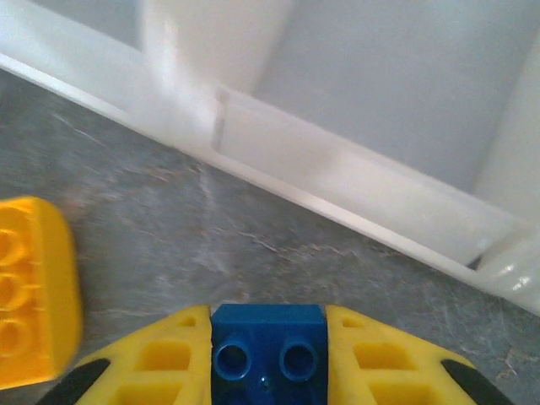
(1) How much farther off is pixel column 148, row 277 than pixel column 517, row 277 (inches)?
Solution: 1.7 inches
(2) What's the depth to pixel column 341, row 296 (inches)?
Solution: 5.3 inches
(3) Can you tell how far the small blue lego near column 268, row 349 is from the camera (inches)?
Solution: 3.1 inches
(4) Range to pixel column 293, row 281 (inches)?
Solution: 5.3 inches
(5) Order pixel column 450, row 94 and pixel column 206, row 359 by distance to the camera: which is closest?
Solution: Pixel column 206, row 359
